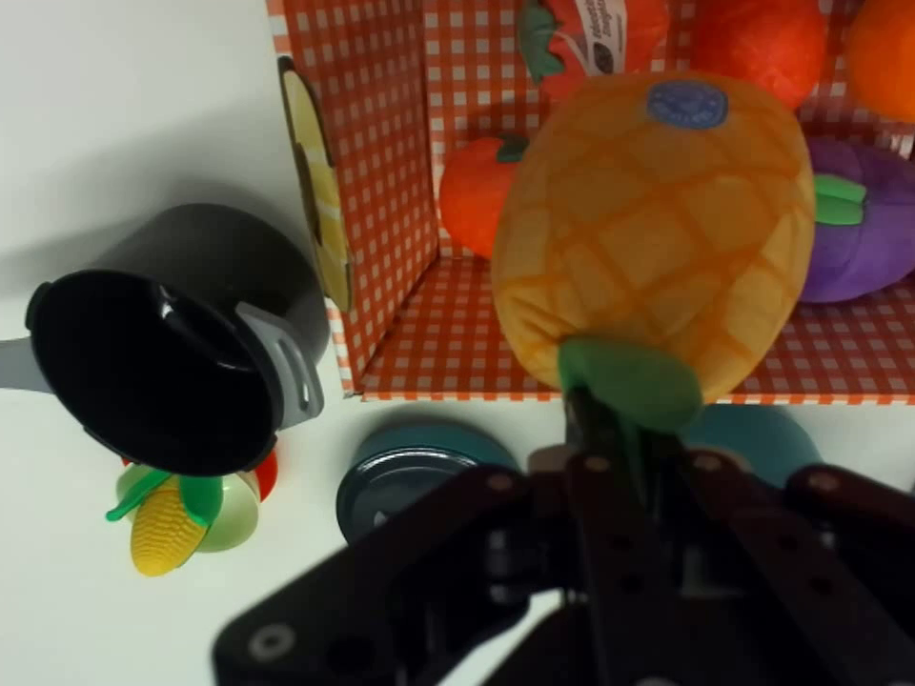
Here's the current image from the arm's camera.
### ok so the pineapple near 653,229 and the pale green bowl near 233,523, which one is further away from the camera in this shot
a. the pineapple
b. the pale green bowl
b.

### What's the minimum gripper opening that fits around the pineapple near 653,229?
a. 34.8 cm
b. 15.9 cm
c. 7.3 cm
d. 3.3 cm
c.

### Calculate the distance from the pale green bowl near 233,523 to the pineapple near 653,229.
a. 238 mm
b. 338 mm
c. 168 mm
b.

